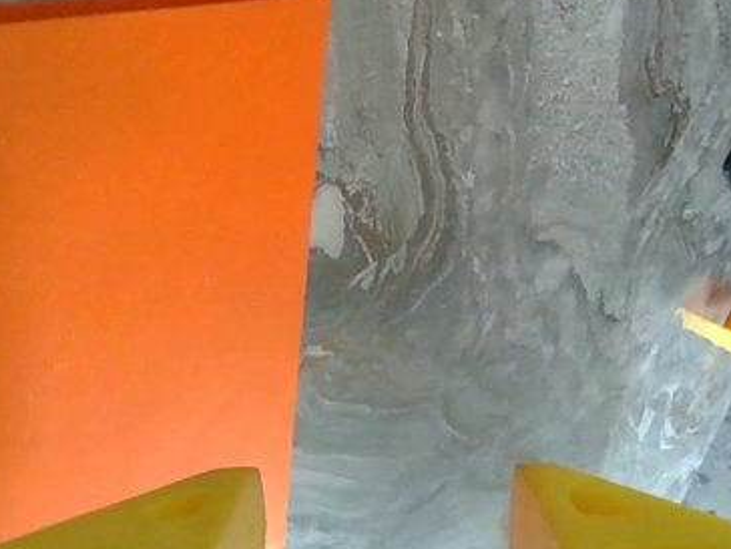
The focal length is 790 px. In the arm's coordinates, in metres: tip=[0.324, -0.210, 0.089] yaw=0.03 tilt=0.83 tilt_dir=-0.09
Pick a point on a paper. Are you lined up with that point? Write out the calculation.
Paper: pixel (25, 294)
Where the gripper would land, going straight down: (88, 280)
Gap right in the image ≈ -0.010 m
Gap up in the image ≈ 0.003 m
Image right, in the arm's axes = (cos(yaw), sin(yaw)) = (cos(0.03), sin(0.03)) = (1.000, 0.030)
Image up, in the arm's axes = (-sin(yaw), cos(yaw)) = (-0.030, 1.000)
Move = gap right × image right + gap up × image up = -0.010 × (1.000, 0.030) + 0.003 × (-0.030, 1.000) = (-0.010, 0.003) m
Goal = tip + move = (0.324, -0.210) + (-0.010, 0.003) = (0.314, -0.207) m
Length of the move = √((-0.010)² + 0.003²) = 0.010 m
Lined up (within 0.02 m)? 0.010 < 0.02, so yes
